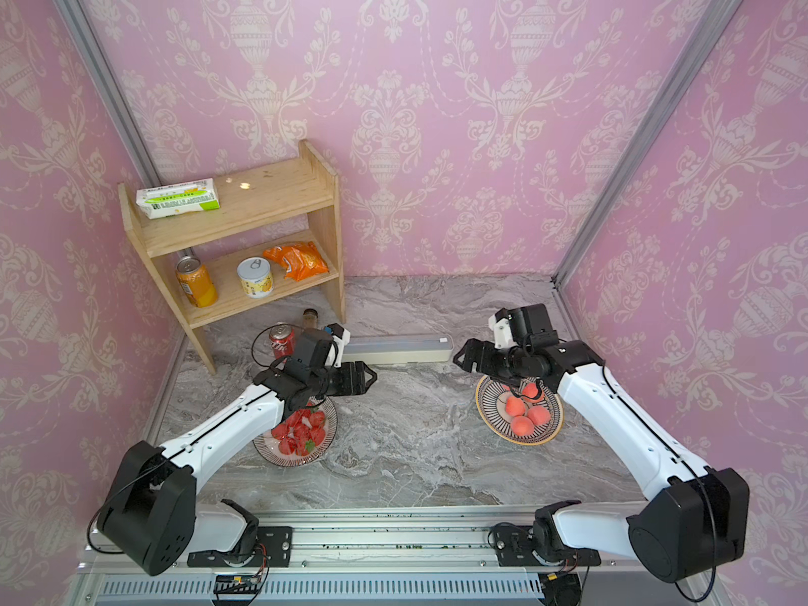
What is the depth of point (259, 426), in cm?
55.1
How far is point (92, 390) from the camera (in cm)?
77.9
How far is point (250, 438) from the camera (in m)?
0.542
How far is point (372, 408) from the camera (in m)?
0.945
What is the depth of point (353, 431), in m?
0.911
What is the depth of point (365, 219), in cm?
108.7
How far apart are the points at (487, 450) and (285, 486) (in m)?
0.471
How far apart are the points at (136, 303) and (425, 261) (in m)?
0.831
